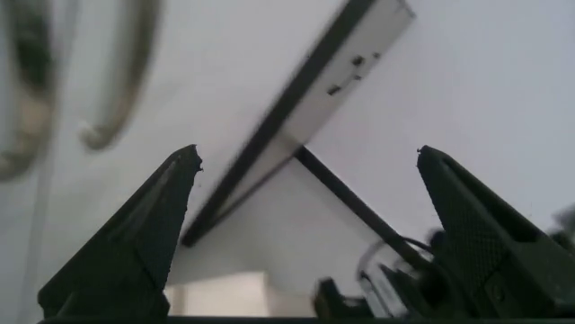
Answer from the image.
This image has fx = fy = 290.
Depth reading at the spot at (x=46, y=112) (centimeters)? -> The spot at (x=46, y=112) sits about 15cm away.
how far is the spot at (x=62, y=222) from the spot at (x=22, y=174) in real life
Use centimeters. -> Somewhere around 7cm.
How far does the spot at (x=199, y=63) lie from the point of view of this shot (centimeters)? -> Maybe 26cm.
How far is the spot at (x=28, y=228) to the spot at (x=118, y=40) (centimeters)? -> They're about 14cm apart.
Estimate depth: the spot at (x=118, y=40). Use centimeters. -> That's 17cm.
